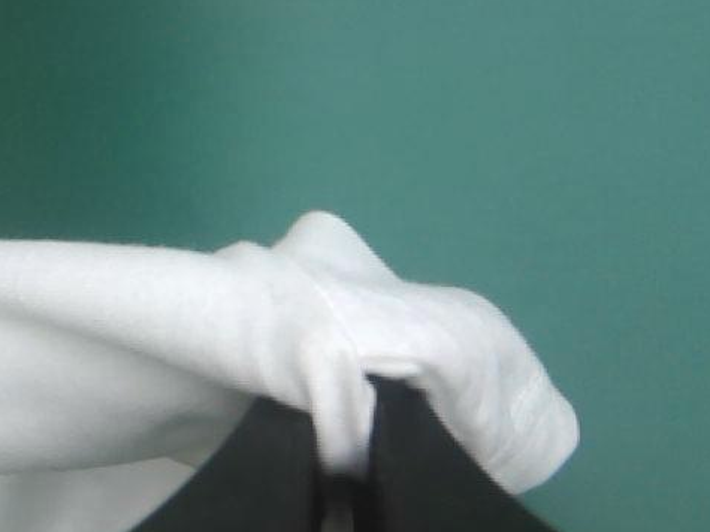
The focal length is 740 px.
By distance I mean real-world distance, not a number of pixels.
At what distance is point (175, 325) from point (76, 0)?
0.727ft

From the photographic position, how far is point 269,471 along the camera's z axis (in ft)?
0.27

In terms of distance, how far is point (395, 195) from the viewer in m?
0.27

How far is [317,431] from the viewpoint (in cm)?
9.3

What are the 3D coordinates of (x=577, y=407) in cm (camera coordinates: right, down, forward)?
(7.3, 4.6, 25.2)

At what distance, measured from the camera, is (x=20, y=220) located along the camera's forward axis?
271mm

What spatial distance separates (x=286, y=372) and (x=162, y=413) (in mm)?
39

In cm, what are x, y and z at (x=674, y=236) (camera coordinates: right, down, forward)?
(10.9, -1.0, 25.9)

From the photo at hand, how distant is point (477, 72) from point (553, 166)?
4.5 centimetres

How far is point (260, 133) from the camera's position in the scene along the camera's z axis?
0.892ft

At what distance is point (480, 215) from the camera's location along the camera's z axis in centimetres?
26.3

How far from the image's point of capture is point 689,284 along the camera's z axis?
0.840ft

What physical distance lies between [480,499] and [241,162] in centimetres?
21.0

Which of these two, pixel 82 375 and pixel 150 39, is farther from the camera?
pixel 150 39

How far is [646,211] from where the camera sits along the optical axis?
26.0cm

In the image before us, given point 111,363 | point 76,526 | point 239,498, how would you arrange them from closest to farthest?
point 239,498 < point 111,363 < point 76,526

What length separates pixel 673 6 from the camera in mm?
271

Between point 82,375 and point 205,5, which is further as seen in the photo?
point 205,5

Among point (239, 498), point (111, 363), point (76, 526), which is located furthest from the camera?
point (76, 526)

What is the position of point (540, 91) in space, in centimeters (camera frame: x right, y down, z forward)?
(6.8, -6.4, 26.9)

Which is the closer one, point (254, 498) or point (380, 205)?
point (254, 498)

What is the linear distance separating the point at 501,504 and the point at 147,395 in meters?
0.07
